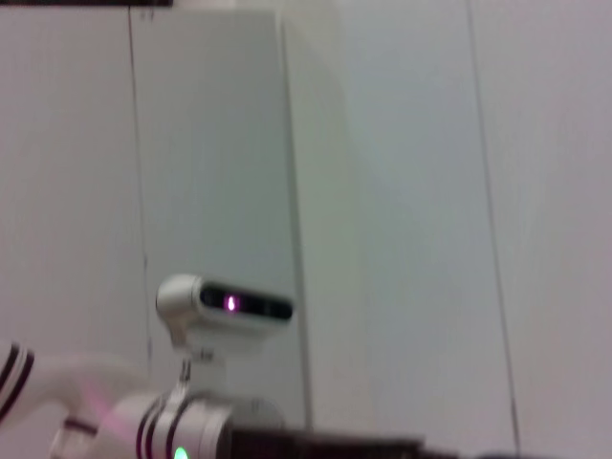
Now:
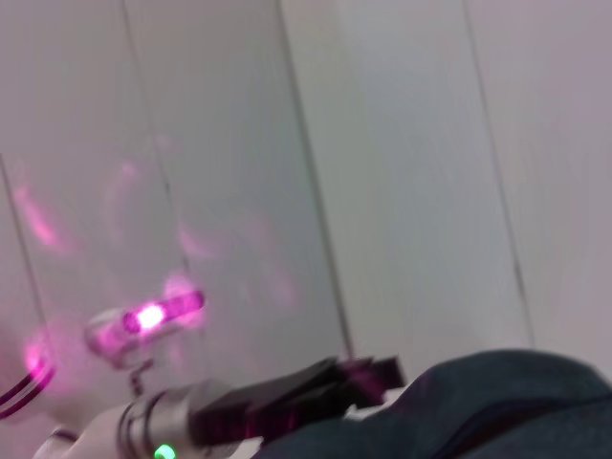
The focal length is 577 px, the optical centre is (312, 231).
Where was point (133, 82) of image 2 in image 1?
[131, 143]
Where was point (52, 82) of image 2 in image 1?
[46, 132]
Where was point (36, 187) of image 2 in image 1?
[7, 238]
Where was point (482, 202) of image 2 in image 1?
[487, 315]
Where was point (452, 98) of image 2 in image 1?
[463, 198]
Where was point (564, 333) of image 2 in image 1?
out of view
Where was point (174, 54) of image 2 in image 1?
[178, 122]
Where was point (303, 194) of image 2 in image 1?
[290, 280]
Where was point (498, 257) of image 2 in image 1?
[501, 381]
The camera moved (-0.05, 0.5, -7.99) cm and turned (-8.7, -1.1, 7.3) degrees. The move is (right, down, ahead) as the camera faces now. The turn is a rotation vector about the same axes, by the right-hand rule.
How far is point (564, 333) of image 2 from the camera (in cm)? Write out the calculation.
In image 1: out of view, so can't triangulate
Estimated depth ≈ 66.6 cm
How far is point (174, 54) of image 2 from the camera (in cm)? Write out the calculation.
In image 1: (178, 122)
Lens distortion: small
Corrected for the turn = (178, 122) rotated by (8.7, 1.1, -7.3) degrees = (166, 47)
Parallax in x = 166 - 174 = -8 px, too small to triangulate
Estimated depth ≈ 134.6 cm
